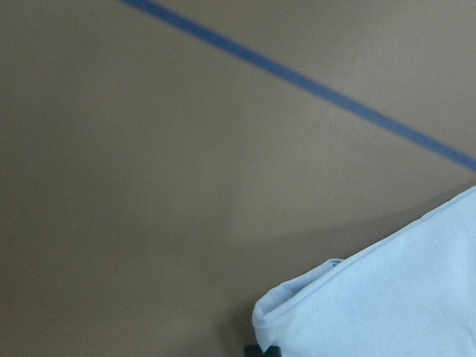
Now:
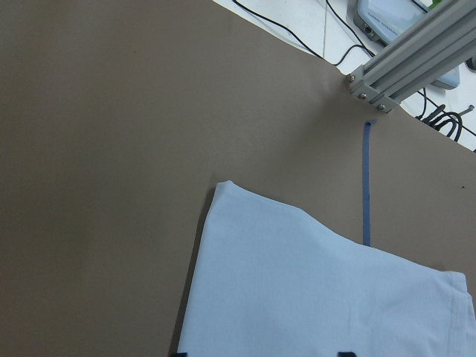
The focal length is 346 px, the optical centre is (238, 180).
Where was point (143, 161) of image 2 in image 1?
out of view
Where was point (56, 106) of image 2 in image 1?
out of view
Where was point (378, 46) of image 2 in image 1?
out of view
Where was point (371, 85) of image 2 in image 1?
out of view
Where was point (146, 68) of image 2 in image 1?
out of view
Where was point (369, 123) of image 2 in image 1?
out of view
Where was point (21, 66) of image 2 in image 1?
out of view
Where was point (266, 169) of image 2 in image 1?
out of view
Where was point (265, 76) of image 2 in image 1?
out of view
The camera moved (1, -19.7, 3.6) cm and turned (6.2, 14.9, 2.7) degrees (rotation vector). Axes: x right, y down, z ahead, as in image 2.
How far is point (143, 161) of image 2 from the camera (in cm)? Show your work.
Same point in image 1: out of view, so can't triangulate
Estimated depth ≈ 27.8 cm
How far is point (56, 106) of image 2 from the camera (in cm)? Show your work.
Same point in image 1: out of view, so can't triangulate
Estimated depth ≈ 26.1 cm
